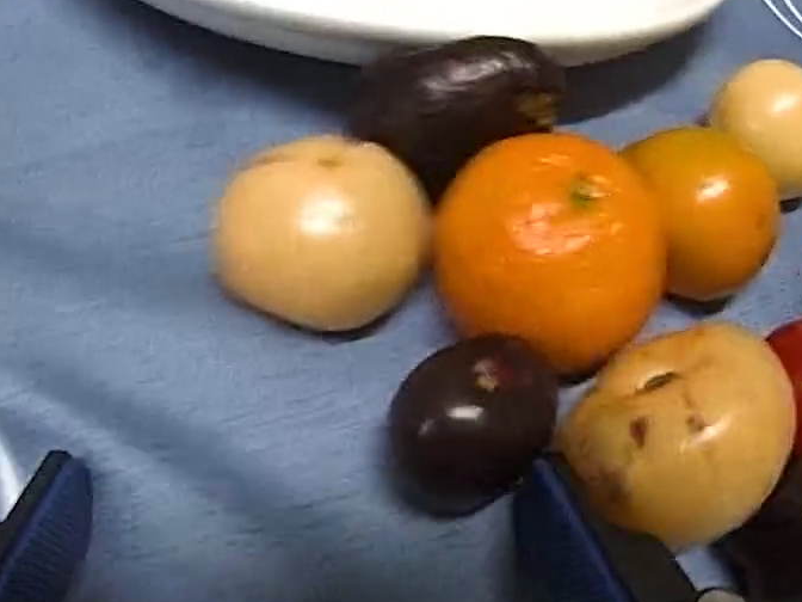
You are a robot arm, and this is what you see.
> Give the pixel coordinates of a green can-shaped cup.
no green can-shaped cup visible
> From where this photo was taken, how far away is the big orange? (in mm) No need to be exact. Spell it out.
one hundred eighteen millimetres
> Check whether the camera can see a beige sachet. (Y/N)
N
